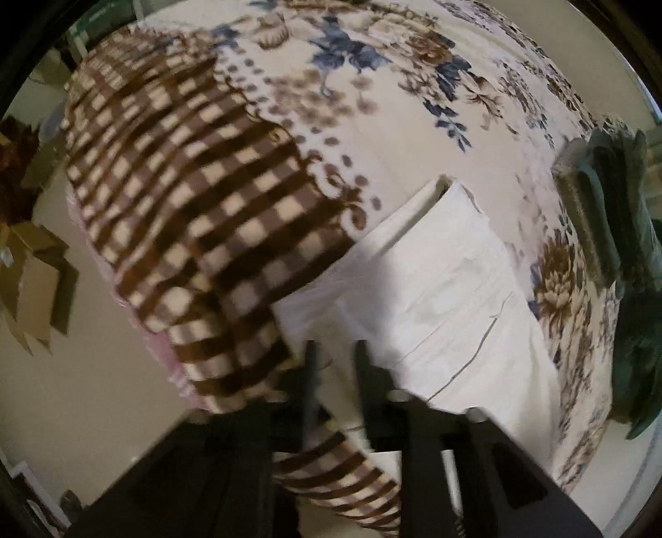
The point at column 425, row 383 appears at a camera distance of 19.2 centimeters.
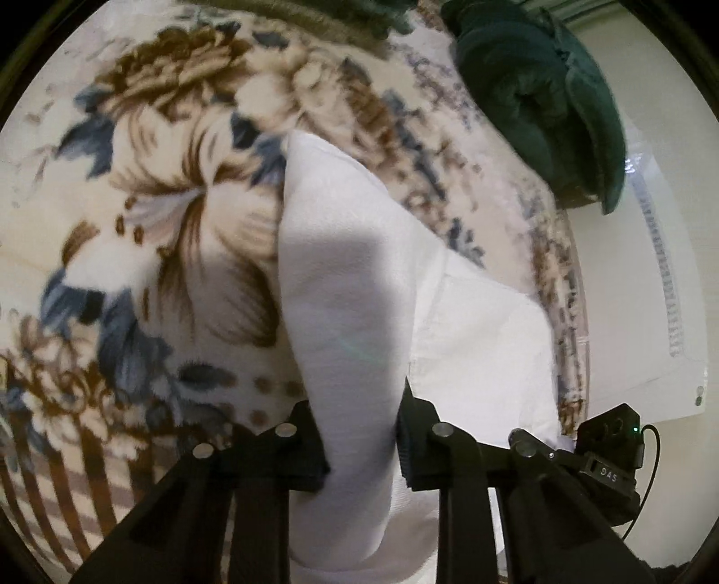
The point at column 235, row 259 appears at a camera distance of 14.0 centimeters.
